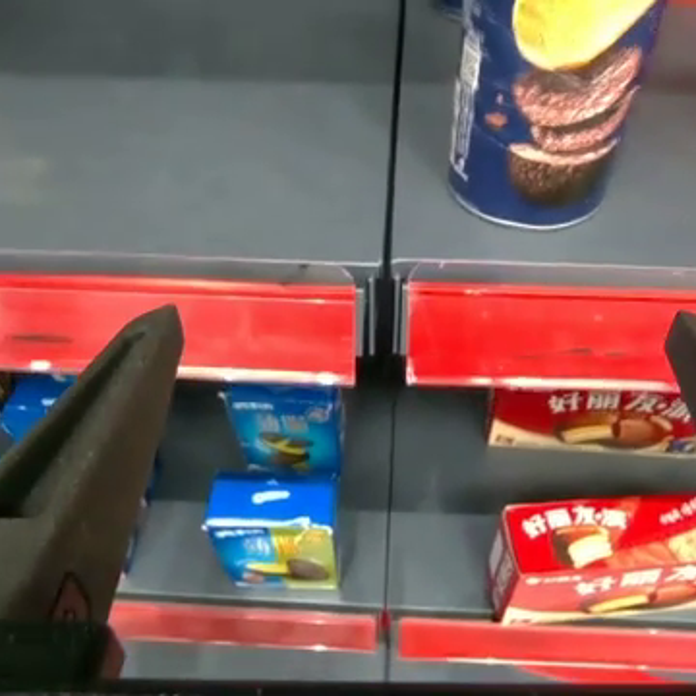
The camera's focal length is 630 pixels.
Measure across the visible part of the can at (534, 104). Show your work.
Real size ≈ 6.1 cm
Endpoints: (454, 93), (624, 118)
Apparent size = sqrt((624 - 454)^2 + (118 - 93)^2) = 172 px
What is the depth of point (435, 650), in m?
0.557
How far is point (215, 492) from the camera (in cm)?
48.0
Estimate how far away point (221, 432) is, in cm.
63.7
